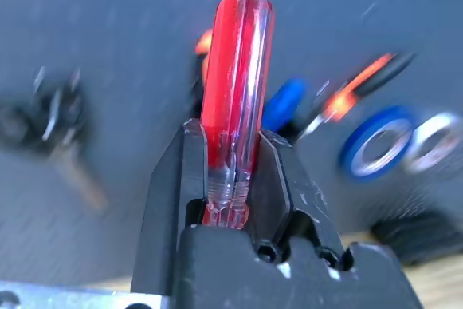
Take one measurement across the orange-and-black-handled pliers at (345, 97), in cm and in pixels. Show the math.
Real size ≈ 14.0 cm
Opposite edges: (300, 134), (403, 53)
Apparent size = √((403 - 300)² + (134 - 53)²) = 131 px
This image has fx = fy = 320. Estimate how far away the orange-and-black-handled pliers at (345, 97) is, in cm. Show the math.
Depth = focal length · real size / apparent size = 320 · 14.0 / 131 = 34.2 cm
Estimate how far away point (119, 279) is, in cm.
38.9
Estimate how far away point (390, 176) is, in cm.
46.5
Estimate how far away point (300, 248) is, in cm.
6.4
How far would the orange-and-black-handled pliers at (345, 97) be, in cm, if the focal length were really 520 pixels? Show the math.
Depth = focal length · real size / apparent size = 520 · 14.0 / 131 = 55.6 cm
